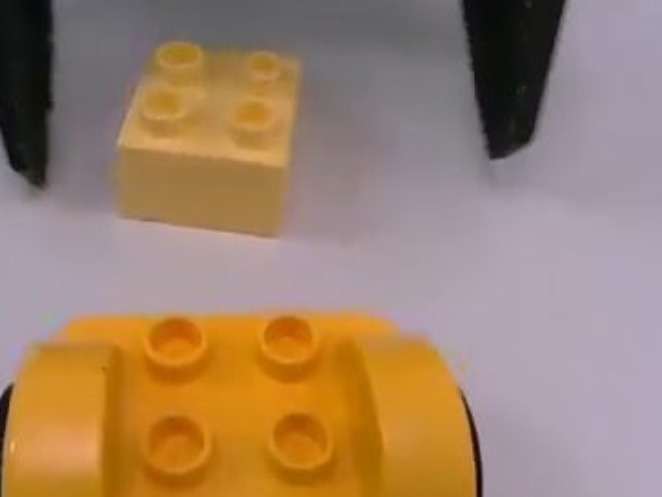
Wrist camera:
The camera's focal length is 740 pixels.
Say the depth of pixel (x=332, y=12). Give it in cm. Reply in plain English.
From where the picture was taken, pixel (x=332, y=12) is about 21.3 centimeters away.
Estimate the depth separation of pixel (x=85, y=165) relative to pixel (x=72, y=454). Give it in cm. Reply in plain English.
Subtracting the depth of pixel (x=72, y=454) from that of pixel (x=85, y=165) gives 7.8 centimeters.
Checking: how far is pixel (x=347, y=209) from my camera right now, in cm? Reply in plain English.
In this image, the depth of pixel (x=347, y=209) is roughly 15.9 centimeters.
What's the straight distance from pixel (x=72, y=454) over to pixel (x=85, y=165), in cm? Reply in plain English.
Pixel (x=72, y=454) and pixel (x=85, y=165) are 9.2 centimeters apart.
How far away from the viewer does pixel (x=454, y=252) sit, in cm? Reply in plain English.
In this image, the depth of pixel (x=454, y=252) is roughly 15.4 centimeters.
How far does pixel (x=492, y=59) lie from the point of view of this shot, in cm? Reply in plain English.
Pixel (x=492, y=59) sits 16.6 centimeters from the camera.
